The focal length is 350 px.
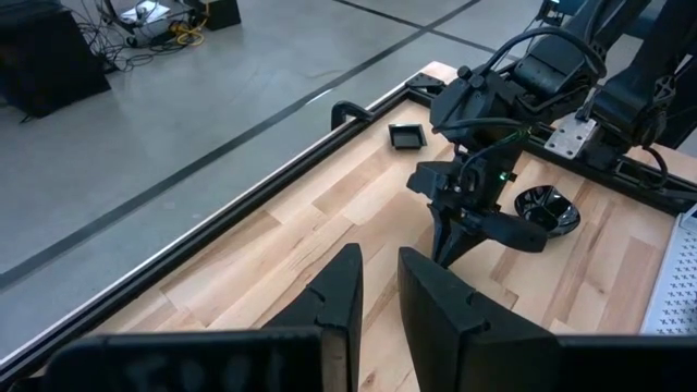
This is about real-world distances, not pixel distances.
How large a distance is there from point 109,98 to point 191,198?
3.898 feet

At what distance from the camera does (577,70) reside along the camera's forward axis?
1.161 feet

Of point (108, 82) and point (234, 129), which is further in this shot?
point (108, 82)

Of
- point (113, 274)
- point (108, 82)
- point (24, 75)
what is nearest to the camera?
point (113, 274)

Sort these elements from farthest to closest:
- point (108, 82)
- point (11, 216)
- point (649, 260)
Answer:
point (108, 82)
point (11, 216)
point (649, 260)

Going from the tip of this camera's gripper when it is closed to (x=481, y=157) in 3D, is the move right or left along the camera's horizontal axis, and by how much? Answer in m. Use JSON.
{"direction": "right", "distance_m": 0.126}

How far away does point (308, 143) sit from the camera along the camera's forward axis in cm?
200.0

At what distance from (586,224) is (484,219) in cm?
24.3

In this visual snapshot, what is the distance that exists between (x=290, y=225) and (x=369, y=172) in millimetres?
163

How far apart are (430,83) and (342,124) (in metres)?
0.225

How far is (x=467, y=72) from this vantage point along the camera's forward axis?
0.357 m

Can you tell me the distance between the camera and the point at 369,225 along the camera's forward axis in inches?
20.14

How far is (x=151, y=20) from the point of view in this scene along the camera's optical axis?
2.725m

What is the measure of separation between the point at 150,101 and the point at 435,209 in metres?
2.388

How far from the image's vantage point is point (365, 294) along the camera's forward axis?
1.445ft

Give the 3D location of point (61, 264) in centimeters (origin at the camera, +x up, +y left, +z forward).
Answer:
(-26.9, 120.4, 144.8)

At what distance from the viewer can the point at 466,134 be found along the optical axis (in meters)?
0.358

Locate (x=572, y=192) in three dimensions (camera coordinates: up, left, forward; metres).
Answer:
(0.011, -0.354, 0.561)

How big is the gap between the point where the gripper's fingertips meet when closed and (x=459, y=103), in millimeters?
290

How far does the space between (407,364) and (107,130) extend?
7.647 feet

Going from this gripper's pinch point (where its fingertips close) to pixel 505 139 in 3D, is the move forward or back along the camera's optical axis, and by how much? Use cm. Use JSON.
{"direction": "forward", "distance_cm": 25.2}

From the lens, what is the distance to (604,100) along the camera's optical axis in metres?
0.500

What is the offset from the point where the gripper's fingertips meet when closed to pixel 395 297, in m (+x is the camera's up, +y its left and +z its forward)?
(-0.104, -0.045, 0.329)

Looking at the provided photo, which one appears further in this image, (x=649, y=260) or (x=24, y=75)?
(x=24, y=75)

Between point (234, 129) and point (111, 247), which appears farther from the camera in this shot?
point (234, 129)

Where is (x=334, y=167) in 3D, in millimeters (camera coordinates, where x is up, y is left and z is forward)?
(54, 28, 593)

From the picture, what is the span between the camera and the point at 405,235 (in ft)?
1.647
